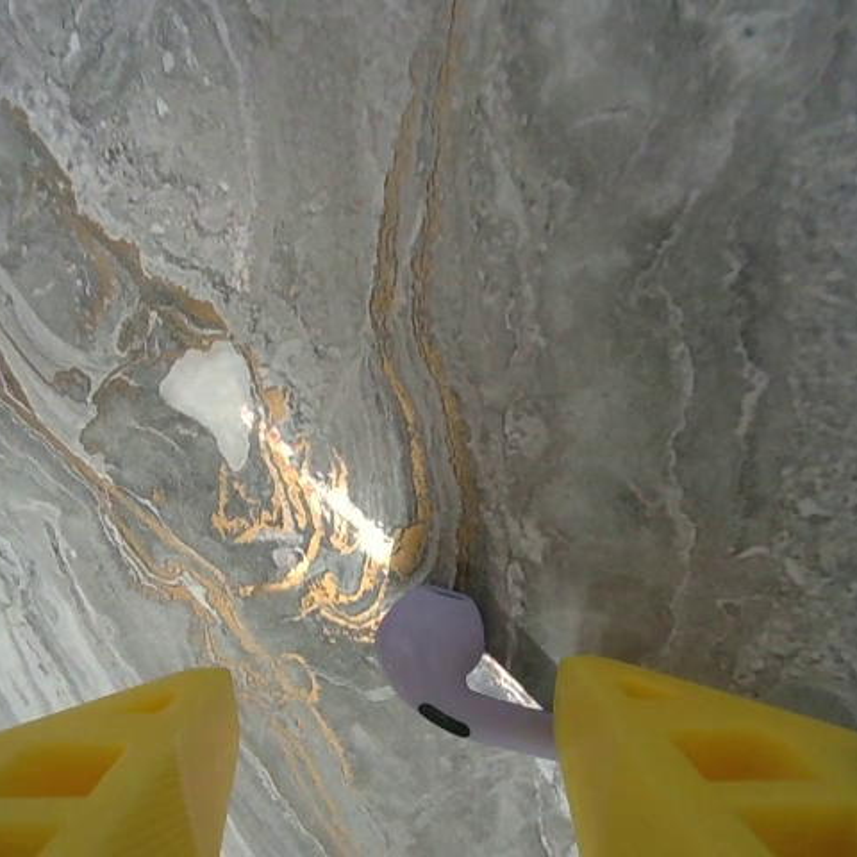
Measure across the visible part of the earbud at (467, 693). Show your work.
Actual span ≈ 2.6 cm
Opposite edges: (401, 598), (505, 748)
Span in the image = √((505 - 401)² + (748 - 598)²) = 183 px
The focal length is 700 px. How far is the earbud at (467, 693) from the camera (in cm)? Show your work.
Distance = focal length · actual span / span in the image = 700 · 2.6 / 183 = 9.9 cm
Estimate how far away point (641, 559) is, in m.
0.093
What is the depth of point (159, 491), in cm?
12.8
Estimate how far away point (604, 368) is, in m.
0.090
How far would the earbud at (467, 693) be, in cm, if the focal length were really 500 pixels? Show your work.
Distance = focal length · actual span / span in the image = 500 · 2.6 / 183 = 7.1 cm
